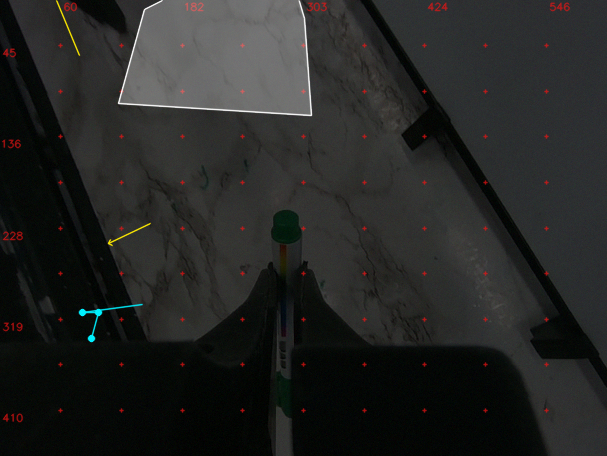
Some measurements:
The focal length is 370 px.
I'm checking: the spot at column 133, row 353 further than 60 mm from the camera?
no
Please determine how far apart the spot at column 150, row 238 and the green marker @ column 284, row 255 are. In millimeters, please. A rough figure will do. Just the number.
213
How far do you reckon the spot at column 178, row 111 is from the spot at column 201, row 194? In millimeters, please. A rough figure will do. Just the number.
69
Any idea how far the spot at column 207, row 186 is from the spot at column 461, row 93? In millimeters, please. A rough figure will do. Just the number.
189
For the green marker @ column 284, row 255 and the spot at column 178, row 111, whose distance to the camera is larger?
spot at column 178, row 111
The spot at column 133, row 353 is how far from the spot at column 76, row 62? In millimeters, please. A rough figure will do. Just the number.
376
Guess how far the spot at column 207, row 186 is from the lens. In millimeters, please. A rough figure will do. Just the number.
290
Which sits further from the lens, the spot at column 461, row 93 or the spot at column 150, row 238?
spot at column 150, row 238
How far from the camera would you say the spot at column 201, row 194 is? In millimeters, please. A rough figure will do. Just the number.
291
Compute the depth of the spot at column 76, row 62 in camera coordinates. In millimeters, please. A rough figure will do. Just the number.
321
